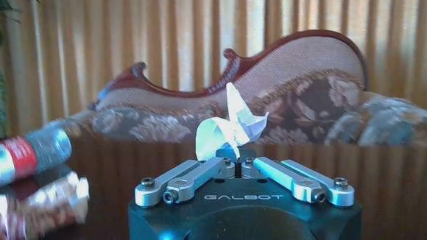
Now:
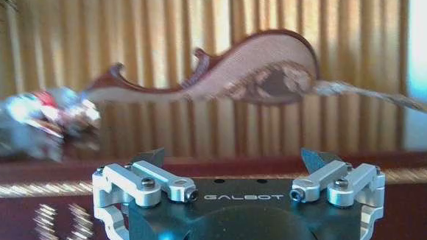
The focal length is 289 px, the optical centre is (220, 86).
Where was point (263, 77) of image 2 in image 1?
[304, 87]
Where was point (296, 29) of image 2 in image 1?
[339, 29]
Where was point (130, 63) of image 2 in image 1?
[154, 62]
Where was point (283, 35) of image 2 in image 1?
[327, 38]
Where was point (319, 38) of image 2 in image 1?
[366, 40]
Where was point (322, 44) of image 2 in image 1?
[369, 47]
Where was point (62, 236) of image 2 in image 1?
out of view
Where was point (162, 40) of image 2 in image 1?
[189, 36]
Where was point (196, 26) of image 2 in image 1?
[227, 22]
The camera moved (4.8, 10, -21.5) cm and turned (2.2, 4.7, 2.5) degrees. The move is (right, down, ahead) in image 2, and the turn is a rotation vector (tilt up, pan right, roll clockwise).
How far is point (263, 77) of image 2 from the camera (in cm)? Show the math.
Same point in image 1: (304, 87)
Lens distortion: small
Corrected for the turn = (304, 87) rotated by (-2.2, -4.7, -2.5) degrees = (279, 95)
Shift in y = 95 - 77 = 18 px
Pixels from centre = 95 - 86 = 9 px
Depth = (focal length * move down - pixels from centre * move ahead) / shift = (289 * 10 - 9 * (-21.5)) / 18 = (2890 - (-193.5)) / 18 = 3083.5 / 18 = 171.3 cm
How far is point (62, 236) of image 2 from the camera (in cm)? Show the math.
Same point in image 1: out of view, so can't triangulate
Depth ~ 37.8 cm
